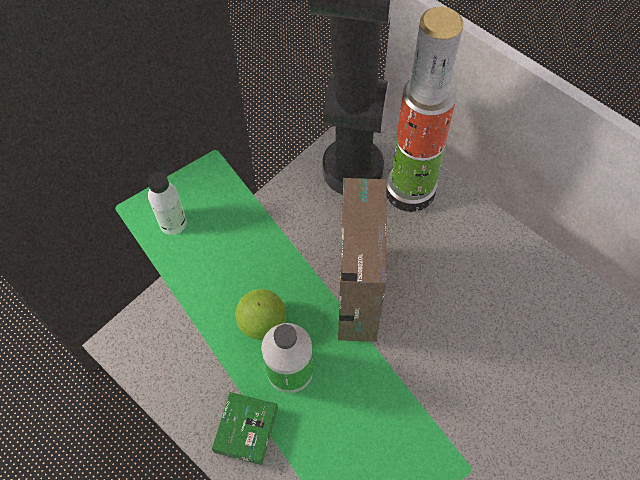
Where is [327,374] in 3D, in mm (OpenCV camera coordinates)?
(11, 199, 1079)

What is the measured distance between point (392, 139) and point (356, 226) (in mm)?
370

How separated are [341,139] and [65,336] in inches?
38.05

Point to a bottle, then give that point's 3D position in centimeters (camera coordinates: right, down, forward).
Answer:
(288, 357), at (-4.2, 15.6, 96.7)

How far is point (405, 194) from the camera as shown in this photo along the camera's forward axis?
1185 millimetres

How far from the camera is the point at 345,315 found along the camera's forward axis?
3.332 feet

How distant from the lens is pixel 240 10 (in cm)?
259.2

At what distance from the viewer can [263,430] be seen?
39.92 inches

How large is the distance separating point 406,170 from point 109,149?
633 mm

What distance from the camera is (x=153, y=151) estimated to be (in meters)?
1.550

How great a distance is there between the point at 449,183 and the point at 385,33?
1438 millimetres

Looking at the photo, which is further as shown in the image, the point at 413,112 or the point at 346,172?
the point at 346,172

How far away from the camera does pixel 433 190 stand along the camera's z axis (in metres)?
1.190

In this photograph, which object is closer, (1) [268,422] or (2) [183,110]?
(1) [268,422]

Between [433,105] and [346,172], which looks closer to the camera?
[433,105]

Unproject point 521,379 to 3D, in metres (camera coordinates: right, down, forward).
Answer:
(0.296, 0.205, 1.073)

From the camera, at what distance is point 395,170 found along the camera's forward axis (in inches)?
45.49

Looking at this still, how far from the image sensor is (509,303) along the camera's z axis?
113.1cm
